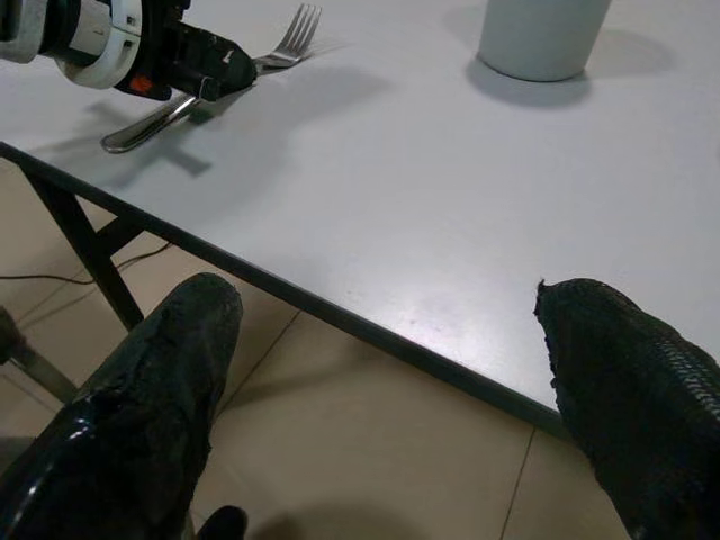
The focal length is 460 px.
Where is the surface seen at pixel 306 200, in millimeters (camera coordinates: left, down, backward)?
(27, -34, -239)

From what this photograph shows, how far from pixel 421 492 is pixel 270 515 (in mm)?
261

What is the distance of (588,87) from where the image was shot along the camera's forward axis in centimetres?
29.8

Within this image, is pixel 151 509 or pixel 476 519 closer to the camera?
pixel 151 509

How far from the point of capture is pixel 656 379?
66 millimetres

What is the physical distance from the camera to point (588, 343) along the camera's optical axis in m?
0.081

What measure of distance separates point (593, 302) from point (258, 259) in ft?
0.527

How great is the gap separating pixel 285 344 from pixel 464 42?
719 millimetres

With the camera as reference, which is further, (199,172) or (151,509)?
(199,172)

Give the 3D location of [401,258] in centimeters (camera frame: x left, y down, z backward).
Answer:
(-2.0, -0.3, -21.4)

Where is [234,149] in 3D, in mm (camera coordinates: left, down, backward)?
(73, -68, -267)

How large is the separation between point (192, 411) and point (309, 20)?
0.344m

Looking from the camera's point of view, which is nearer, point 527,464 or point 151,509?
point 151,509

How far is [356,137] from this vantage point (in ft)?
0.887

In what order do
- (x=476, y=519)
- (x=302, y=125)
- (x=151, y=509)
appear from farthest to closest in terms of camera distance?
1. (x=476, y=519)
2. (x=302, y=125)
3. (x=151, y=509)

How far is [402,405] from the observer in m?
0.863

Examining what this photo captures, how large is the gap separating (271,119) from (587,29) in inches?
8.17

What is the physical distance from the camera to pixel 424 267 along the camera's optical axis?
0.691 ft

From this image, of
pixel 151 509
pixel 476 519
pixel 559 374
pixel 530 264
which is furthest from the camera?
pixel 476 519

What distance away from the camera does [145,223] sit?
0.245 meters

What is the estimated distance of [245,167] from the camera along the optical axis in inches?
10.14

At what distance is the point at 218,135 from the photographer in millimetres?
275
